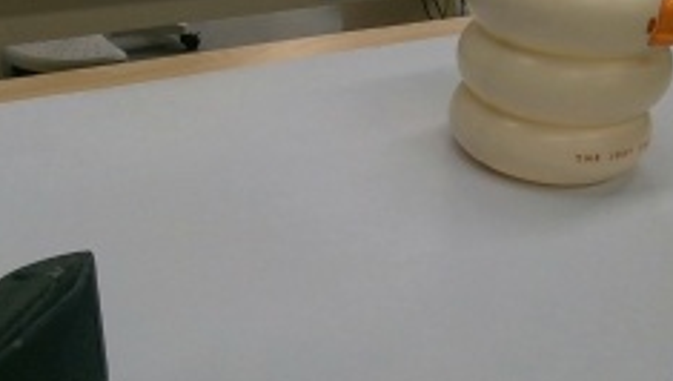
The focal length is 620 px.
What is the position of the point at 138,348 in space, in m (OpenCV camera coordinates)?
(-0.070, 0.056, 0.214)

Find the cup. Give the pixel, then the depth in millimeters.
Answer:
(565, 58), 280 millimeters

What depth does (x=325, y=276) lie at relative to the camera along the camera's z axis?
0.823ft

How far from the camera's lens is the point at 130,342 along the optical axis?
21.6 cm

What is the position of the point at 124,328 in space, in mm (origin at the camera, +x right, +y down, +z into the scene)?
(-77, 50, 222)

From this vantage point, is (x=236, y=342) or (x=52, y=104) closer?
(x=236, y=342)

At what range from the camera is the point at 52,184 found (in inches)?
11.99

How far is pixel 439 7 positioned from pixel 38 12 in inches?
39.68

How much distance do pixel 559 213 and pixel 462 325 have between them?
0.318ft

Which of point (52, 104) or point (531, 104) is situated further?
point (52, 104)

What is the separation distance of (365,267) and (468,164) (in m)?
0.105

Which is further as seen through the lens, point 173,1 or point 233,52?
point 173,1

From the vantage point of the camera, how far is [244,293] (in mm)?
240

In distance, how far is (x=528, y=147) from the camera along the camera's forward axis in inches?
11.84

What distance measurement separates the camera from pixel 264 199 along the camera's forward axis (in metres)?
0.298

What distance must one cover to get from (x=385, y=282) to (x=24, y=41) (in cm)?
134.4

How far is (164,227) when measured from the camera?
27.6 cm

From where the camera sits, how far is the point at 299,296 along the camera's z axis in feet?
0.788
